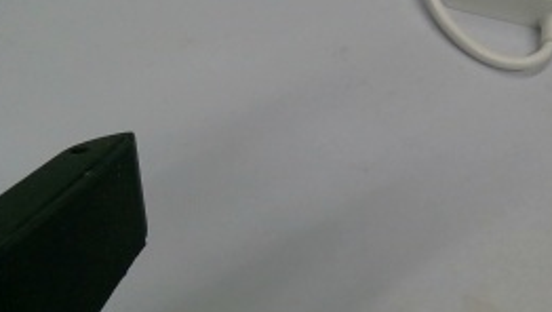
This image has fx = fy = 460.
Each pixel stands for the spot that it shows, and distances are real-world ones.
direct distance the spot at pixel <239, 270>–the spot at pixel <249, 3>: 13.8cm
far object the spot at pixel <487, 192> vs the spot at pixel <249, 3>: the spot at pixel <249, 3>
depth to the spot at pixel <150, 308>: 17.3cm
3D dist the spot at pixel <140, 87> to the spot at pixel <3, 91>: 5.4cm
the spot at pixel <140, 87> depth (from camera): 21.2cm
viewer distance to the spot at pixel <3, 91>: 20.4cm
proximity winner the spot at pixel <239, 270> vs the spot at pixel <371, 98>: the spot at pixel <239, 270>
